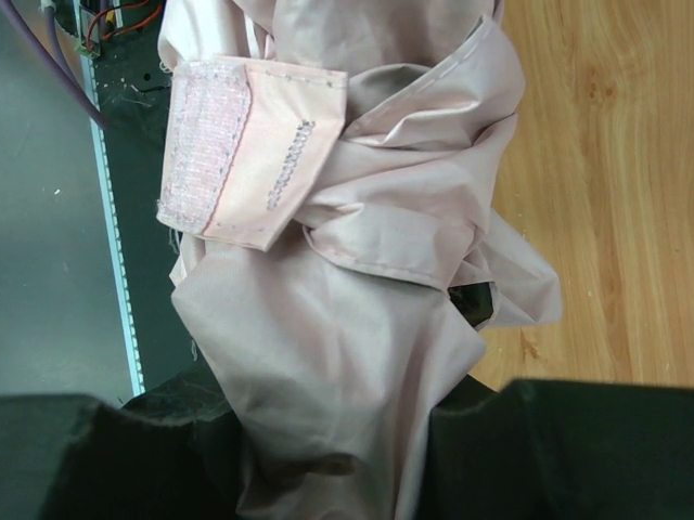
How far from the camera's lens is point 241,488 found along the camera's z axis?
7.1 cm

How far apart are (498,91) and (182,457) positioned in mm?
73

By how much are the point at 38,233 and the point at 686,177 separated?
525 millimetres

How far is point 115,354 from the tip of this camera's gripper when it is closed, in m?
0.327

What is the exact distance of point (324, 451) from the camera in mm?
70

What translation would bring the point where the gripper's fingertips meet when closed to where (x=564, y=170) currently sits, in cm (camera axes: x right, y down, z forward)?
(17.1, -8.3, 19.7)

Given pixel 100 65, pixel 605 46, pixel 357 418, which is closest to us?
pixel 357 418

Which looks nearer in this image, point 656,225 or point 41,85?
point 656,225

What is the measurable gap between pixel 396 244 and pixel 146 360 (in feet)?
1.266

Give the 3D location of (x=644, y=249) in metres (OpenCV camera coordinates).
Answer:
(0.214, -0.007, 0.342)

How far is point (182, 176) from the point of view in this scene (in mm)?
78

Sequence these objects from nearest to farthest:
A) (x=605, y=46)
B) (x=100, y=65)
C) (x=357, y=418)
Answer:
(x=357, y=418) → (x=605, y=46) → (x=100, y=65)

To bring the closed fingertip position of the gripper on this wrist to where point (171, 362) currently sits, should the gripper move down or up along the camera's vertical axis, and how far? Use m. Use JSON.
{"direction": "down", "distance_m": 0.072}

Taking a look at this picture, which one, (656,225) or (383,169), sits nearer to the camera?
(383,169)

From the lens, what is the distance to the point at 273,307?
7.2 cm

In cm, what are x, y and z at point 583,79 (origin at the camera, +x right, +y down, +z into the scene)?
(17.0, -13.0, 33.9)

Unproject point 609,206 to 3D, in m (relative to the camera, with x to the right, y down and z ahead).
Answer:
(0.190, -0.039, 0.343)

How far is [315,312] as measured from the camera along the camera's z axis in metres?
0.071

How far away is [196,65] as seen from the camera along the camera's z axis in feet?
0.258

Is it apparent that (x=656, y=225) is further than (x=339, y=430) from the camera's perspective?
Yes

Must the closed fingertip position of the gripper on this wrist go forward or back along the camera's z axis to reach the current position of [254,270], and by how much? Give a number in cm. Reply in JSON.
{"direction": "back", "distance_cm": 7.5}

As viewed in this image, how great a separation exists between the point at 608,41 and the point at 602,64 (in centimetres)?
1.6

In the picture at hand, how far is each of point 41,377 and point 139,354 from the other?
0.105 m

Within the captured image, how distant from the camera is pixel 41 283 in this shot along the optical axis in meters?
0.409

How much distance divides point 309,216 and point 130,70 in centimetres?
38.6

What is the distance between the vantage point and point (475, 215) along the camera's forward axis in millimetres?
83

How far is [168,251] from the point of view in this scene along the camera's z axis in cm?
38.9
